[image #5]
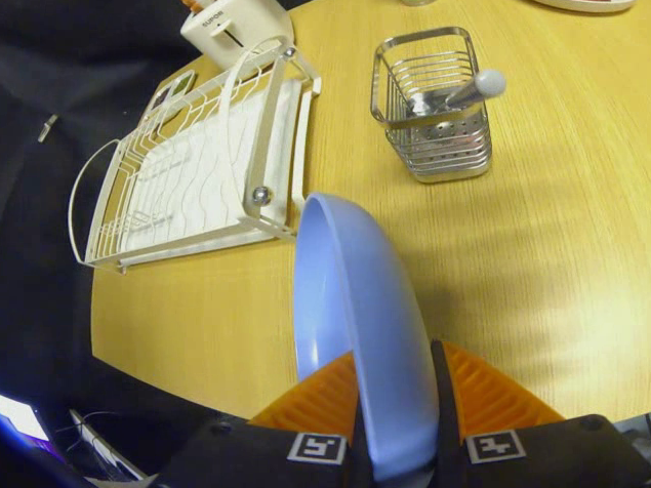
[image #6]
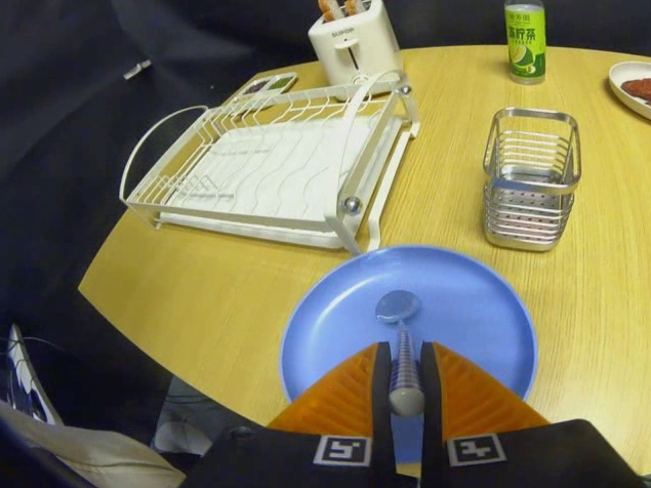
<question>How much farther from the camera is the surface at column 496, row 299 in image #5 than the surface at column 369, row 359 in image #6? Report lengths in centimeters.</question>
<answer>7.5</answer>
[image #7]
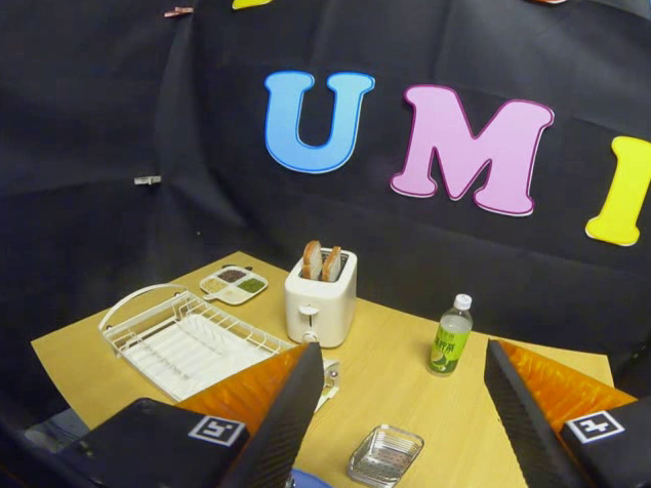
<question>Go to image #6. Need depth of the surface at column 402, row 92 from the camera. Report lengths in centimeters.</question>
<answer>34.3</answer>
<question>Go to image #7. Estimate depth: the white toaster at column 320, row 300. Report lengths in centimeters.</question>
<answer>62.0</answer>
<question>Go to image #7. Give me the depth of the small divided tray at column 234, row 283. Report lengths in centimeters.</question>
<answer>88.0</answer>
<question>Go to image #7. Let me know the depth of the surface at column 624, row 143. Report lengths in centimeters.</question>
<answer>49.9</answer>
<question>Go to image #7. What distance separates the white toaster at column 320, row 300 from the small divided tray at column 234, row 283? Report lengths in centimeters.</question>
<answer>35.1</answer>
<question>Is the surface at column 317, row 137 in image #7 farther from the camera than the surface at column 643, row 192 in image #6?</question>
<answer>Yes.</answer>
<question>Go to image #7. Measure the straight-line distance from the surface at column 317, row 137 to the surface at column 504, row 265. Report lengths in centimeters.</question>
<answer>61.2</answer>
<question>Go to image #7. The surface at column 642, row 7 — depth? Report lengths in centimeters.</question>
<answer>31.3</answer>
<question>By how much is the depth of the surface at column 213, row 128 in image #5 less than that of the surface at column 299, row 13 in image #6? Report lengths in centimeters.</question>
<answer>20.3</answer>
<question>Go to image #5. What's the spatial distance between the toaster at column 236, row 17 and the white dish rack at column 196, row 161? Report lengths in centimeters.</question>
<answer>24.0</answer>
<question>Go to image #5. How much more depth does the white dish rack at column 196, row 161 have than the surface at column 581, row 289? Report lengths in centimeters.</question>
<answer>27.3</answer>
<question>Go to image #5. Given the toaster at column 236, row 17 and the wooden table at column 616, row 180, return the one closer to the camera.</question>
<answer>wooden table</answer>
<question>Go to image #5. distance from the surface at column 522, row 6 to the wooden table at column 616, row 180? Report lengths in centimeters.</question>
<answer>30.4</answer>
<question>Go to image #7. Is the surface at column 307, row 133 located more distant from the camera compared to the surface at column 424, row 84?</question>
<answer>Yes.</answer>
